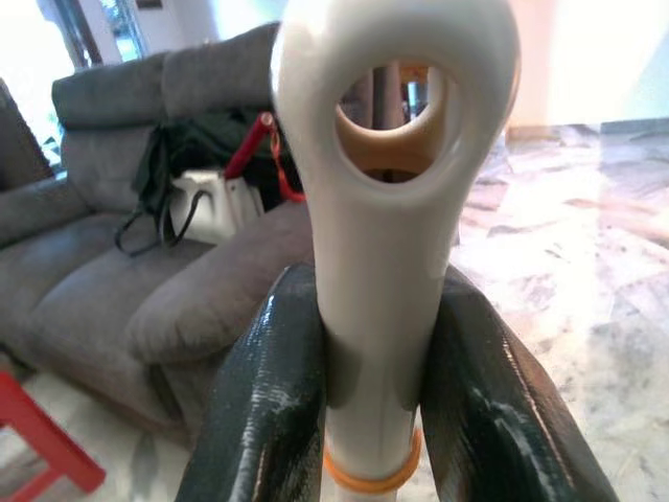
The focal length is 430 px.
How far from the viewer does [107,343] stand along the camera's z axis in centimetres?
83.8

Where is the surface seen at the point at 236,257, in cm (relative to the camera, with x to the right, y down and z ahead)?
(-18.9, 1.6, 79.4)

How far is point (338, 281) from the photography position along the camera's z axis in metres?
0.064

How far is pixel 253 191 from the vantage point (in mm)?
1008

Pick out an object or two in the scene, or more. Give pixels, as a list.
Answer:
- broom handle (385, 198)

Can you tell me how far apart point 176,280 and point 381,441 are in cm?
74.2

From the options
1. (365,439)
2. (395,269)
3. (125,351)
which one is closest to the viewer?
(395,269)

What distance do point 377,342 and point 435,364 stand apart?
0.013 metres

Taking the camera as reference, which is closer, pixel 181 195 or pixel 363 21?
pixel 363 21

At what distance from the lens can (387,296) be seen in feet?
0.208

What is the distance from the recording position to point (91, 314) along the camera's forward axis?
2.930 ft

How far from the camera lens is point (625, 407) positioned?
3.044 feet

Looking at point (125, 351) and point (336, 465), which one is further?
point (125, 351)

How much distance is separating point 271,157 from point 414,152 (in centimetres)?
88.5

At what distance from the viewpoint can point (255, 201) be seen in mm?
1021

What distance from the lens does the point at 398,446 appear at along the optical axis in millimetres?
92

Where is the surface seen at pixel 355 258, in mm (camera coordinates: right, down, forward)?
(3, 1, 61)

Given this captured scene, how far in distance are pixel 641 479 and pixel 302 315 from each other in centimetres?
102.8
